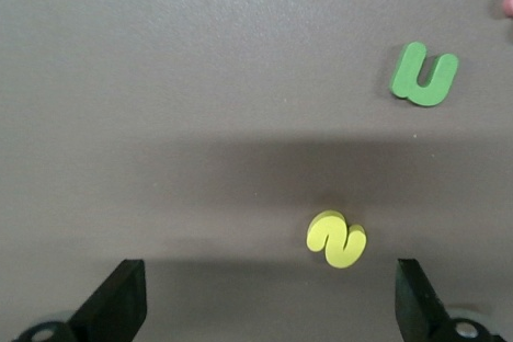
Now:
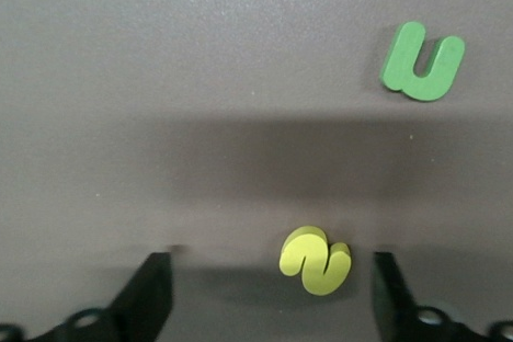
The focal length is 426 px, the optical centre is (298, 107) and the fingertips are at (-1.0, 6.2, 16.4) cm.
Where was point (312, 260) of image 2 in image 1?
[333, 238]
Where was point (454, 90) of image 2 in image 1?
[450, 97]
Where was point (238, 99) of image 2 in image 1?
[273, 105]
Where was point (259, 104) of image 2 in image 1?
[290, 110]
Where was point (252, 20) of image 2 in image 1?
[285, 40]
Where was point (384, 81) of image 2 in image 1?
[393, 90]
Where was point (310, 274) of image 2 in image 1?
[332, 250]
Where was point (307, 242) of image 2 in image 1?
[329, 223]
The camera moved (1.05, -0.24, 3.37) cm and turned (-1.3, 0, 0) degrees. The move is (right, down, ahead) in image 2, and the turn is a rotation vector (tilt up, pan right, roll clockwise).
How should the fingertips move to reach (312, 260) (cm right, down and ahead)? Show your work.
Match in image 1: (333, 238)
Lens distortion: small
Without the rotation = (333, 238) rotated by (1.3, 0, 0) degrees = (333, 227)
Shift in y = 227 − 260 = -33 px
Pixels from centre = 227 − 107 = 120 px
Depth = (focal length × move down − pixels from centre × move ahead) ÷ shift = (426 × (-0.24) − 120 × 3.37) ÷ (-33) = (-102.24 − 404.4) ÷ (-33) = -506.64 ÷ (-33) = 15.4 cm
Right of the camera = (x − centre x) × depth ÷ focal length = (312 − 298) × 15.4 ÷ 426 = 0.5 cm
Down from the camera = (y − centre y) × depth ÷ focal length = (260 − 107) × 15.4 ÷ 426 = 5.5 cm
From the fingertips = (right, down, depth) − fingertips = (0.5, 5.5, 15.4) − (-1.0, 6.2, 16.4) = (1.5, -0.7, -1.0) cm
Between the fingers? yes
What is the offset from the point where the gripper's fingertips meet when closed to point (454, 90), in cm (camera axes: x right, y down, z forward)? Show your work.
Match in image 1: (450, 97)
Lens distortion: small
Without the rotation = (450, 97) rotated by (1.3, 0, 0) degrees = (450, 87)
Shift in x = 450 − 454 = -4 px, too small to triangulate
Depth by eye ≈ 15.4 cm
Right of the camera = (x − centre x) × depth ÷ focal length = (454 − 298) × 15.4 ÷ 426 = 5.6 cm
Down from the camera = (y − centre y) × depth ÷ focal length = (90 − 107) × 15.4 ÷ 426 = -0.6 cm
From the fingertips = (right, down, depth) − fingertips = (5.6, -0.6, 15.4) − (-1.0, 6.2, 16.4) = (6.6, -6.8, -1.0) cm
Between the fingers? no
